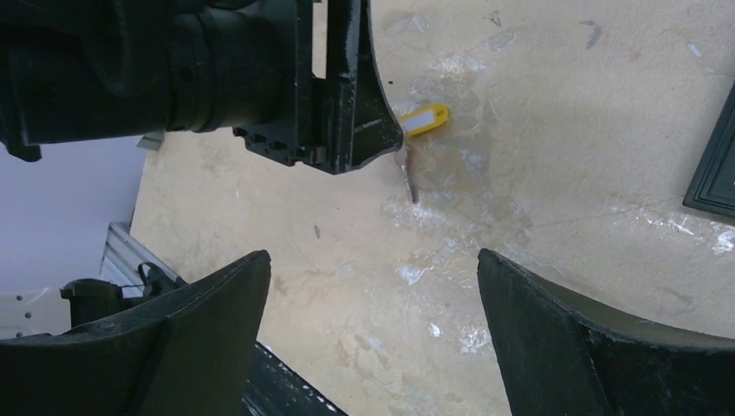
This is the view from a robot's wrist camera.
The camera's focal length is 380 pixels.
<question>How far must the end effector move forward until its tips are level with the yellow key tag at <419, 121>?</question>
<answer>Roughly 18.0 cm ahead of the tips.</answer>
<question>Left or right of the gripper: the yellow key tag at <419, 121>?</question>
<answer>Should be right.</answer>
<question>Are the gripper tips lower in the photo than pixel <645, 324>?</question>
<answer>No.</answer>
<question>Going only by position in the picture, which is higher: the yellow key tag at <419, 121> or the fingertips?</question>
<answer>In the picture, the yellow key tag at <419, 121> appears higher than the fingertips.</answer>
